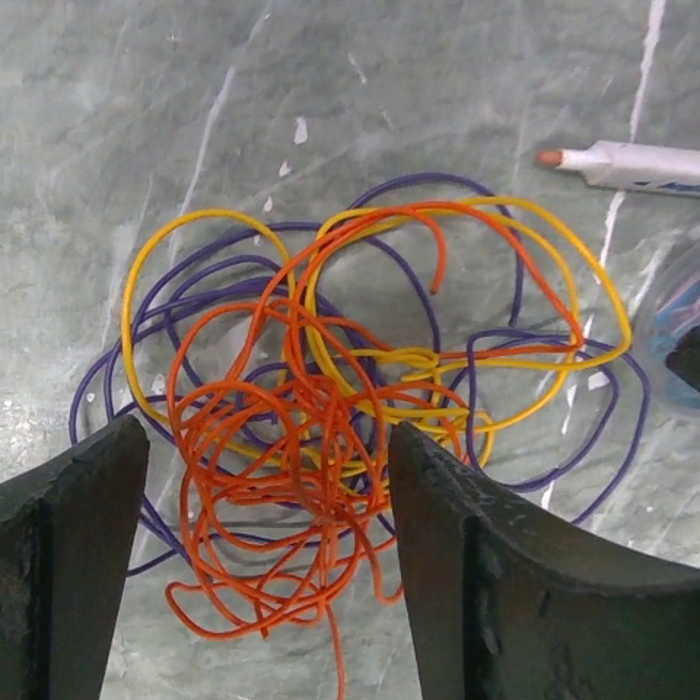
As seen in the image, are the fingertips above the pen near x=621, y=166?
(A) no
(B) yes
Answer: A
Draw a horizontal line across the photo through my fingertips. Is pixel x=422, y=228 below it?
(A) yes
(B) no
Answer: B
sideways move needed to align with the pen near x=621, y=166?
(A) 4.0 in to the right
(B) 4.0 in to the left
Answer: A
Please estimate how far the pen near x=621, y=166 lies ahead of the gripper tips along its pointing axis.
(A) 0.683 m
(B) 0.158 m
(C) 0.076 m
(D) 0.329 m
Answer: C
